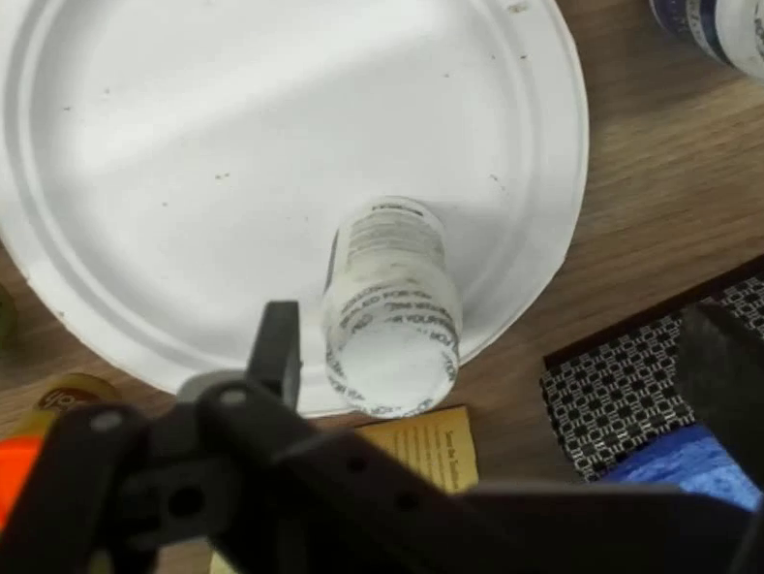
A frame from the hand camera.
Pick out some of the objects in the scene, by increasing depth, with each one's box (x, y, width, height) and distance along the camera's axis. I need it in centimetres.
- white pill bottle: [322, 197, 140, 221]; 20.1 cm
- yellow paper packet: [209, 406, 269, 168]; 30.1 cm

